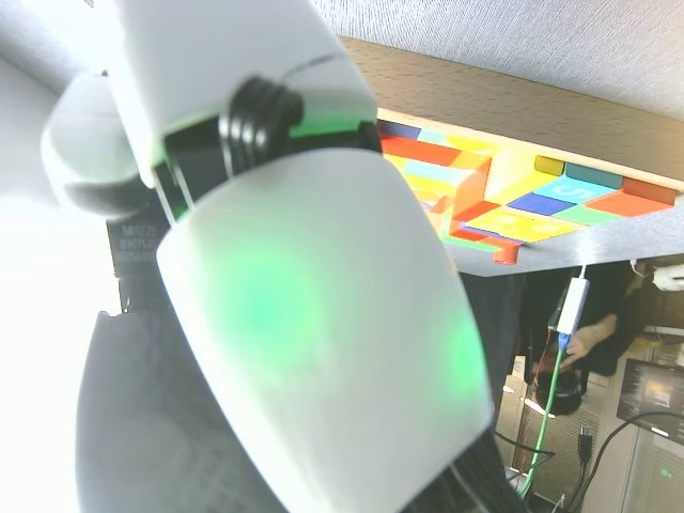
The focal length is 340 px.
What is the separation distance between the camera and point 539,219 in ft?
0.76

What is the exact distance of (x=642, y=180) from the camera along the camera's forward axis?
0.516ft

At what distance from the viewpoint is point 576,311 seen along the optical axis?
511 millimetres

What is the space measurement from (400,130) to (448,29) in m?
0.08

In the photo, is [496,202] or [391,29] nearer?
[391,29]

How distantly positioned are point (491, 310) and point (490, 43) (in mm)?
948

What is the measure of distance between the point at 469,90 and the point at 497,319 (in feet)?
3.11

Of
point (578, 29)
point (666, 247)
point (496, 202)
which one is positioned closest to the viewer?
point (578, 29)

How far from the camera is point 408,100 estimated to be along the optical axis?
0.15 meters

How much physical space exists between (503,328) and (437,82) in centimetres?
97.1

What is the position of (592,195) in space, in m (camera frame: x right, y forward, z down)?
(0.129, 0.172, -0.042)

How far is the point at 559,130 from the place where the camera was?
0.495 feet

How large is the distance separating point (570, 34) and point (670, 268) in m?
1.10

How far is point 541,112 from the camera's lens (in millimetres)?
151

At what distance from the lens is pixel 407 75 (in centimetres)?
15.2

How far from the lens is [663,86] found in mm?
133

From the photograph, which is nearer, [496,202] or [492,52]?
[492,52]

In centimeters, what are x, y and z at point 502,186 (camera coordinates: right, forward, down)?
(9.2, 19.5, -5.2)

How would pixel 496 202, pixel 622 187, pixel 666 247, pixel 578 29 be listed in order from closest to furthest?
pixel 578 29, pixel 622 187, pixel 496 202, pixel 666 247

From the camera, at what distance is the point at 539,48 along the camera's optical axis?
5.20 inches

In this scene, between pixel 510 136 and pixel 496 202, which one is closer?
pixel 510 136

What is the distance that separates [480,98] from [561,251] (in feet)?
1.26

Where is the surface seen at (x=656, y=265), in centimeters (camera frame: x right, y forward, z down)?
(90.0, 93.2, -3.0)
